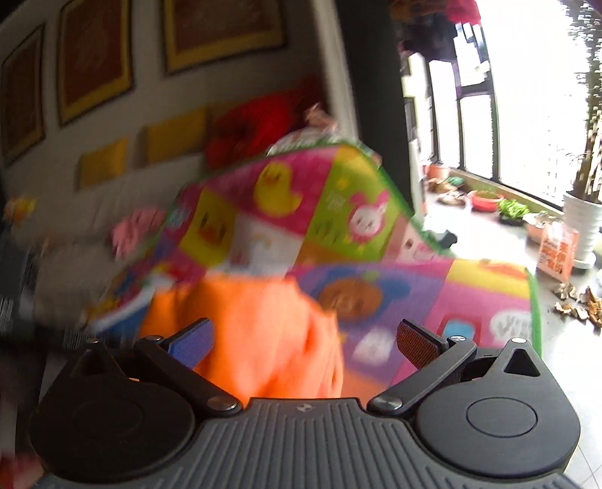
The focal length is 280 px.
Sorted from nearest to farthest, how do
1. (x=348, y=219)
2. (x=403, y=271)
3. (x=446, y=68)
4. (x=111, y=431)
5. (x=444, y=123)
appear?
(x=111, y=431), (x=403, y=271), (x=348, y=219), (x=446, y=68), (x=444, y=123)

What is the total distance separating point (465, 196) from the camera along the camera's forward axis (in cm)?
241.5

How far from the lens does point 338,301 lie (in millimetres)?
365

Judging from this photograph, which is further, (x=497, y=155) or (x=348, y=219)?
(x=497, y=155)

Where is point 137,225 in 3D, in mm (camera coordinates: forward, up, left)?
(986, 117, 675)

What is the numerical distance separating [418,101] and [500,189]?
1810 millimetres

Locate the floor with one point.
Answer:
[576, 301]

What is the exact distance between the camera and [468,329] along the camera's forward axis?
275mm

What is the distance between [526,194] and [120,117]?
3085mm

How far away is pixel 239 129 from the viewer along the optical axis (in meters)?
1.110

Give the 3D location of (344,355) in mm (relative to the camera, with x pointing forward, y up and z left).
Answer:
(281, -106, -42)

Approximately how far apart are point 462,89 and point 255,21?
8.040ft

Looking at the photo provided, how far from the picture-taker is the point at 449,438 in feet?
0.130

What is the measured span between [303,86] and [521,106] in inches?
82.20

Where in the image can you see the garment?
[256, 331]

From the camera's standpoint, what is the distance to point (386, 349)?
0.914 ft

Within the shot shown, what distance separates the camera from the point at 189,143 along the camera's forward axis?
51.45 inches

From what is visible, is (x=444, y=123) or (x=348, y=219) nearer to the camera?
(x=348, y=219)

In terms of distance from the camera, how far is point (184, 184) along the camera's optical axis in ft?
4.099
